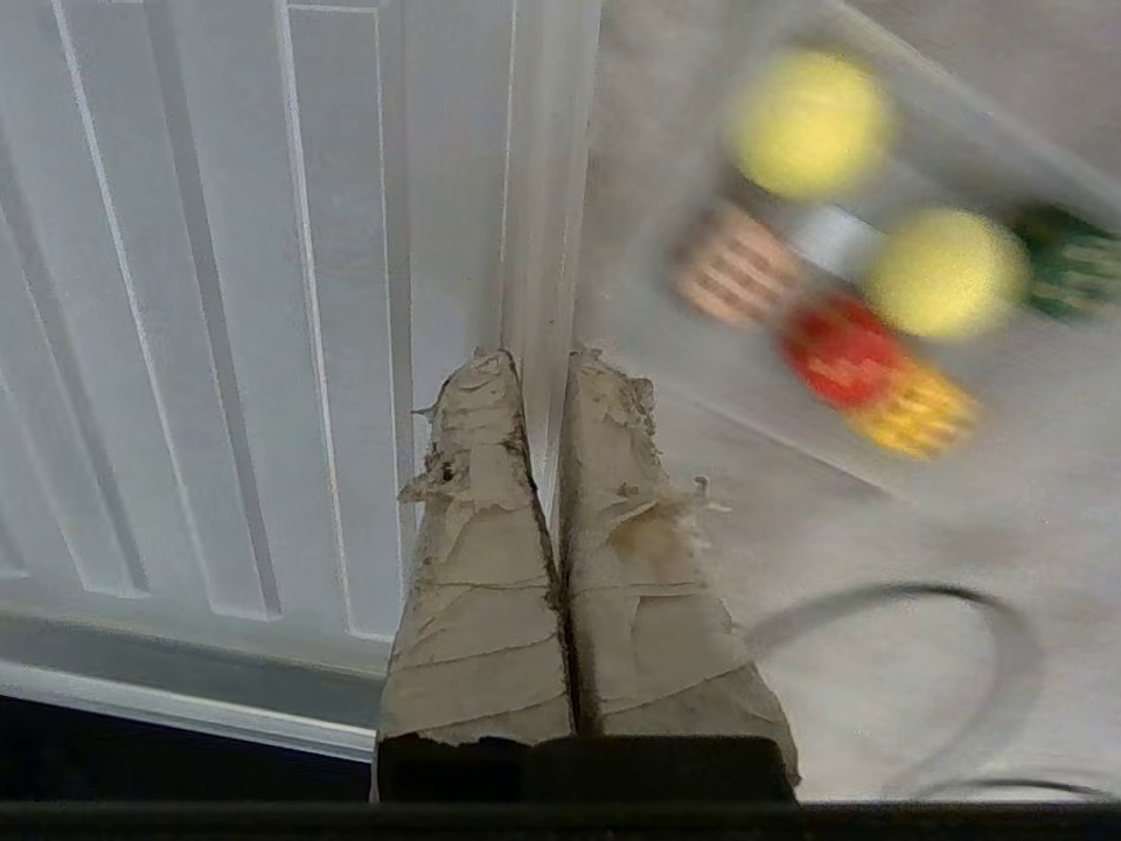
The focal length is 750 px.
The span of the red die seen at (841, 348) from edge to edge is 7.0 centimeters.
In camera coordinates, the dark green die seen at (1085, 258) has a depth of 37.0 centimeters.
